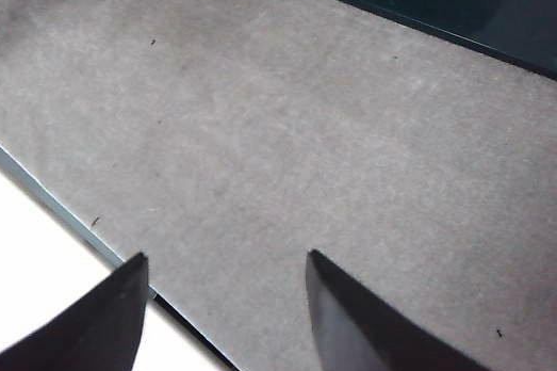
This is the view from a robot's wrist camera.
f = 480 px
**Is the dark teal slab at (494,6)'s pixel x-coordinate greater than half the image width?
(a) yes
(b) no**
a

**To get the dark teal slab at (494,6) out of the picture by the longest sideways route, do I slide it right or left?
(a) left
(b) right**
a

